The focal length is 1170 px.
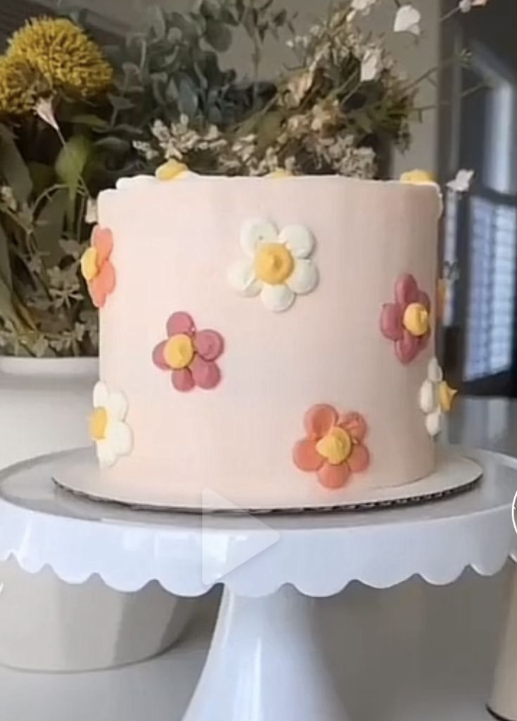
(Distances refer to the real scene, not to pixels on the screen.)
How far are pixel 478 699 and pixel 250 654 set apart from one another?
23 centimetres

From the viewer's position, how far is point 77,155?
846 mm

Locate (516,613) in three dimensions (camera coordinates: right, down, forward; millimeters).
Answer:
(170, 167, 770)

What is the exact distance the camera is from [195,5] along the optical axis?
2.87ft

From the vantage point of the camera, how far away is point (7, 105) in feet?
2.74

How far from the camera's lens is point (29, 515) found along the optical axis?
600mm

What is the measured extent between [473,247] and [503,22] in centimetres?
32

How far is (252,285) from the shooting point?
1.98 feet

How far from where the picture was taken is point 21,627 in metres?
0.84

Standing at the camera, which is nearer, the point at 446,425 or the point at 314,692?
the point at 314,692

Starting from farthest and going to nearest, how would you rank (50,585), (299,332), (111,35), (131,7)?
1. (131,7)
2. (111,35)
3. (50,585)
4. (299,332)

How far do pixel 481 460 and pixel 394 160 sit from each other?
725mm

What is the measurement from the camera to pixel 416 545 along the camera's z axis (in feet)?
1.85

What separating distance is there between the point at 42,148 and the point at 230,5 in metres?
0.18

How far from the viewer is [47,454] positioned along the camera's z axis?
0.79m

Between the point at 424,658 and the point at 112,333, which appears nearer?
the point at 112,333

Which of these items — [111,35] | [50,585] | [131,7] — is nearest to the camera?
[50,585]

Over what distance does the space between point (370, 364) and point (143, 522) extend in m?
0.15

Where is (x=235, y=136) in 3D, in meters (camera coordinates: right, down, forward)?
(-0.02, -0.16, 0.85)

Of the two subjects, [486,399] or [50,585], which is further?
[486,399]

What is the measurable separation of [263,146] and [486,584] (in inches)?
18.2

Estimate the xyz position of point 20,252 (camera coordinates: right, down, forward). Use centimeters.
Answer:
(-18, -8, 86)

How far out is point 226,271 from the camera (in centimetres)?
61
